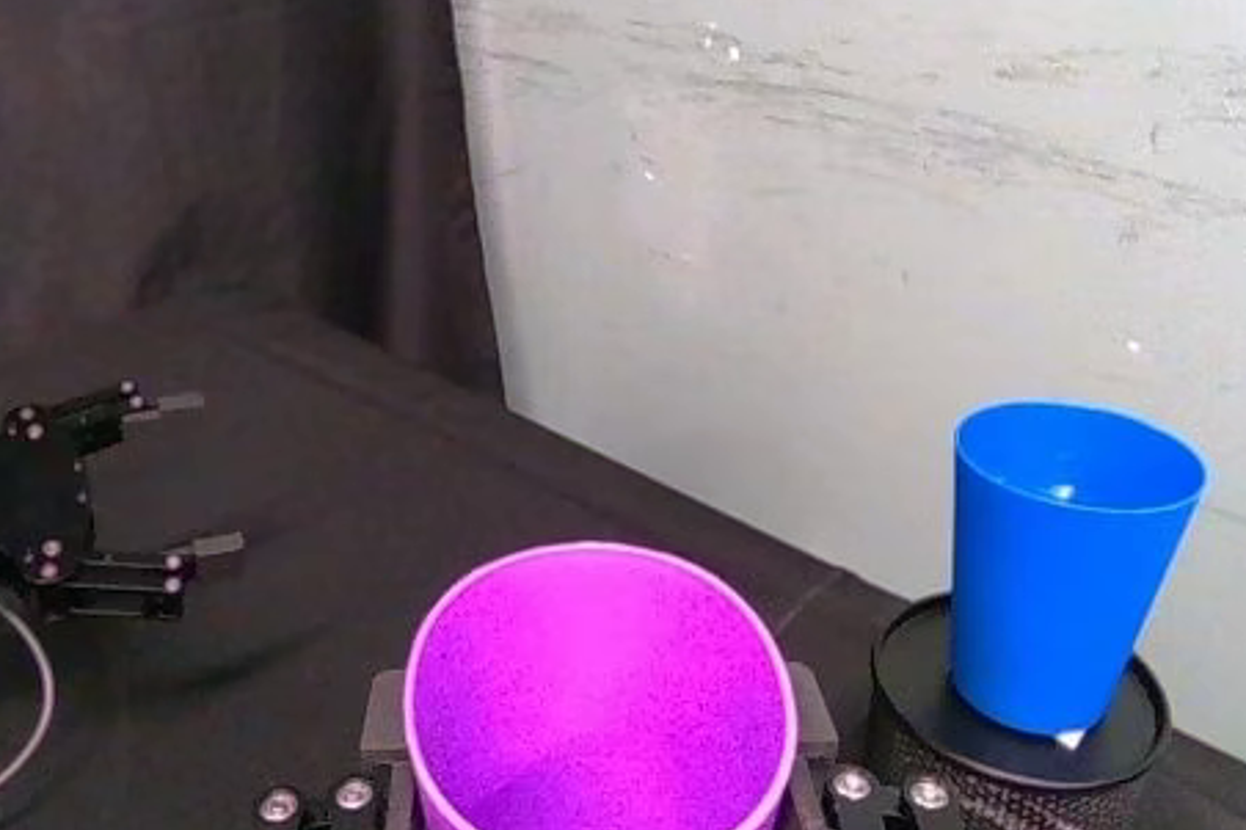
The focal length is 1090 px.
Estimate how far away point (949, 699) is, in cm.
32.4
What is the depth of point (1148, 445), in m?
0.309
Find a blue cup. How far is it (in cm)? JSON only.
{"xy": [1070, 517], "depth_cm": 27.2}
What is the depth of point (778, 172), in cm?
82.4
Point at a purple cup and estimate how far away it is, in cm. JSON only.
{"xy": [599, 696], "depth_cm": 16.9}
